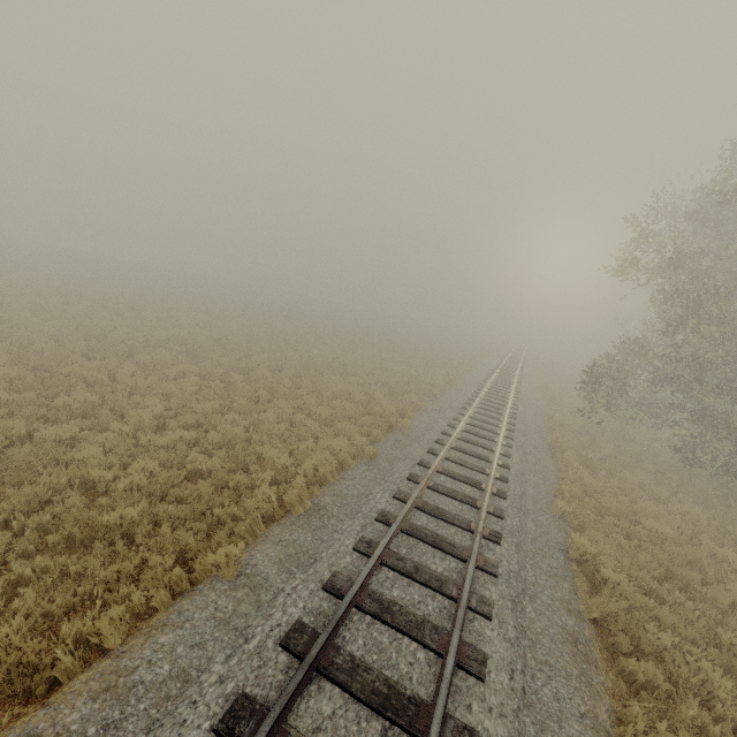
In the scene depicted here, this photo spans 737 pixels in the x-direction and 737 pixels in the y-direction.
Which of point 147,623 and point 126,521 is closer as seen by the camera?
point 147,623

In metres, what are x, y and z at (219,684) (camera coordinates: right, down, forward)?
(-1.68, 3.57, 4.16)

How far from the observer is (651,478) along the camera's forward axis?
1517 centimetres

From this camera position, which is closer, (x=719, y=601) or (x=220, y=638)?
(x=220, y=638)

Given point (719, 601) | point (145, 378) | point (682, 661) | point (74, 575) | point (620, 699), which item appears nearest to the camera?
point (74, 575)

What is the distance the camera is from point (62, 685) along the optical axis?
4.26 metres

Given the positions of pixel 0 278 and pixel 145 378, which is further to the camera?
pixel 0 278

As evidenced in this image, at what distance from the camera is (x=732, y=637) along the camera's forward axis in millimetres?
6871

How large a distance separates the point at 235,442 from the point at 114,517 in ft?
12.1

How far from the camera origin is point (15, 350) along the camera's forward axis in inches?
519

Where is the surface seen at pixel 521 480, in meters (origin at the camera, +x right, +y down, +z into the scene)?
(4.67, 3.44, 11.29)

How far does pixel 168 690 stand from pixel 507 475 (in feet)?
31.9

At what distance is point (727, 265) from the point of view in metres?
14.0

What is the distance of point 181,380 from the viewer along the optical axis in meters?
13.8

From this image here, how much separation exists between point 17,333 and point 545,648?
1965cm

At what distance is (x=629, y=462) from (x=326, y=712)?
17057 mm

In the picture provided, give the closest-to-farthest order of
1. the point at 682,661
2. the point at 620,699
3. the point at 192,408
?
the point at 620,699 → the point at 682,661 → the point at 192,408

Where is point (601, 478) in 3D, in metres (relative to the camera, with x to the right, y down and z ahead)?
(8.08, 3.81, 12.77)

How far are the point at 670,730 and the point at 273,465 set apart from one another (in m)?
7.95

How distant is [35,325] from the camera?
53.0 ft

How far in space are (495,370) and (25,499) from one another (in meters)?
30.2

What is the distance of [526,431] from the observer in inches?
660

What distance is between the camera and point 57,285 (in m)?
25.8
